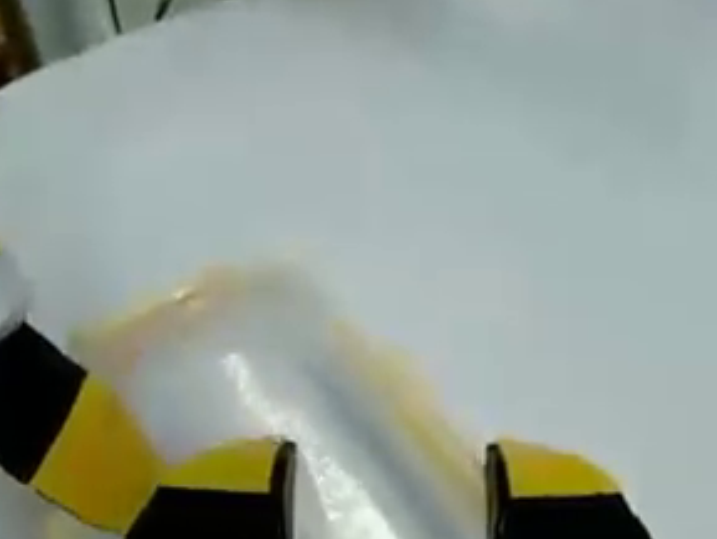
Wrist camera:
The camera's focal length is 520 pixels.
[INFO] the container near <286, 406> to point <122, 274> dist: 4.9 in
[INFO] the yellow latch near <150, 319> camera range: 9.9 in
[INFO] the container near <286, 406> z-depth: 8.7 in
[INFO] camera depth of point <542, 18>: 17.7 in
